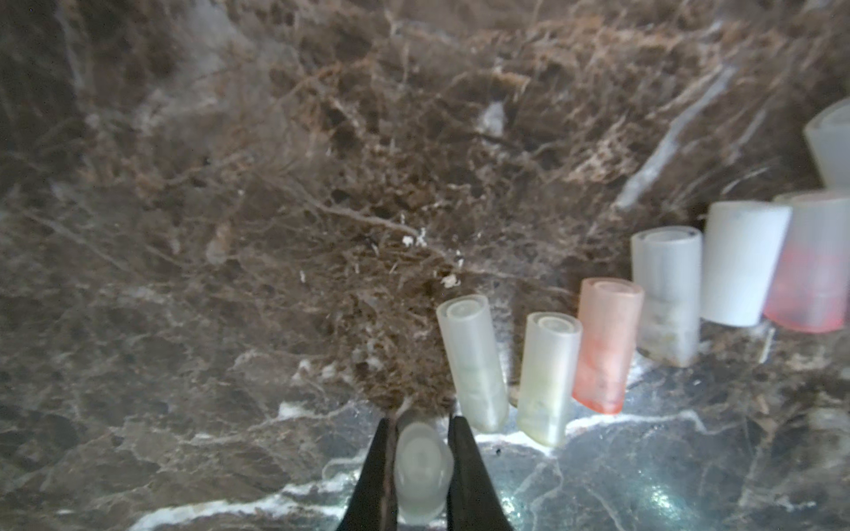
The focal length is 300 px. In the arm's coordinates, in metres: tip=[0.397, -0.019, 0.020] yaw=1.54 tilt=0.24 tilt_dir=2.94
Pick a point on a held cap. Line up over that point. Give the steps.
Held cap: at (421, 474)
Where the gripper would land: (420, 415)
Error right in the picture ~ -0.001 m
Error up in the picture ~ 0.010 m (measured parallel to the ground, though from here the point appears below the landing spot)
Picture right, in the arm's axes = (cos(yaw), sin(yaw)) = (cos(1.54), sin(1.54)) = (0.031, 1.000)
Picture up, in the arm's axes = (-sin(yaw), cos(yaw)) = (-1.000, 0.031)
Move = error right * picture right + error up * picture up = -0.001 * (0.031, 1.000) + 0.010 * (-1.000, 0.031) = (-0.010, -0.001) m
New position = tip + move = (0.397, -0.019) + (-0.010, -0.001) = (0.387, -0.020) m
Length of the move = sqrt((-0.010)**2 + (-0.001)**2) = 0.010 m
Already lined up (within 0.02 m)? 0.010 < 0.02, so yes
